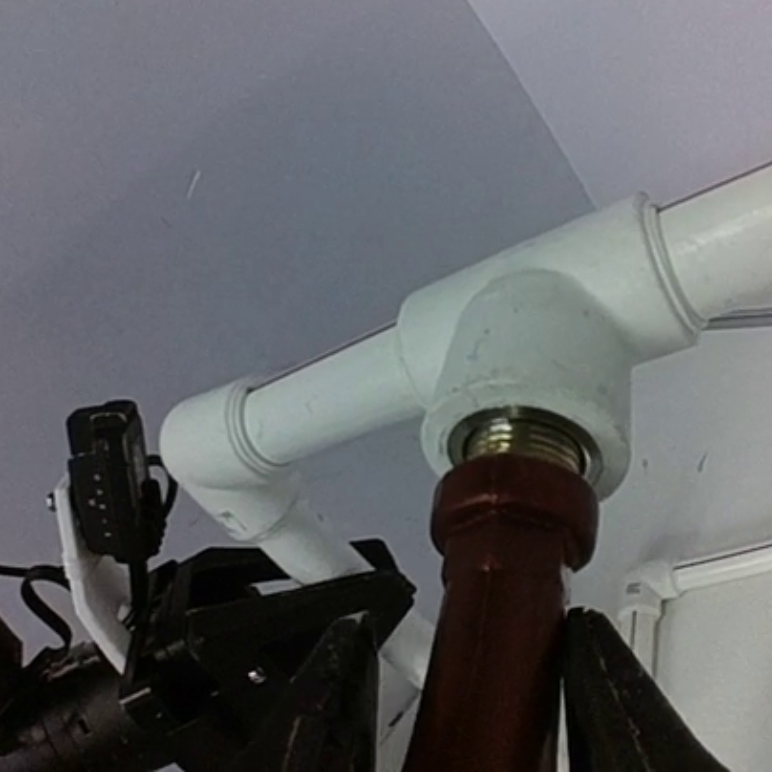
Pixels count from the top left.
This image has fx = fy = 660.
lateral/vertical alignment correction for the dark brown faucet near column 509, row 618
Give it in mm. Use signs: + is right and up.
(4, 13)
